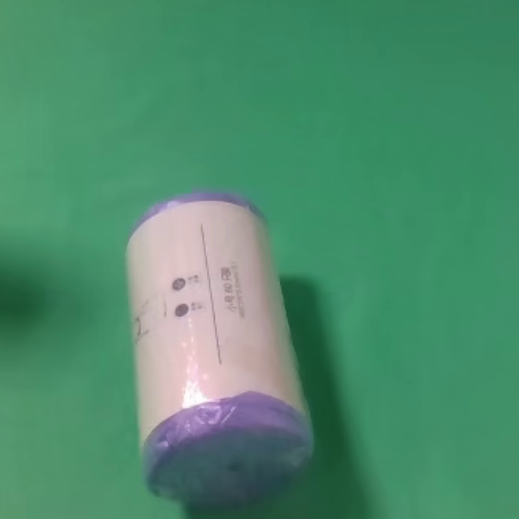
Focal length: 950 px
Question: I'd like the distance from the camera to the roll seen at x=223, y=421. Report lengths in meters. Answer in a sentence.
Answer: Judging by eye, the roll seen at x=223, y=421 is 0.331m from the camera.

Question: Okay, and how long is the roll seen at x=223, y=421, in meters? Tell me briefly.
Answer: Along its longest axis, the roll seen at x=223, y=421 measures 0.125m.

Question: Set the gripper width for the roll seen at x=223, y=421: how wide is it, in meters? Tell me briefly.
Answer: The estimated width of the roll seen at x=223, y=421 is 0.060m.

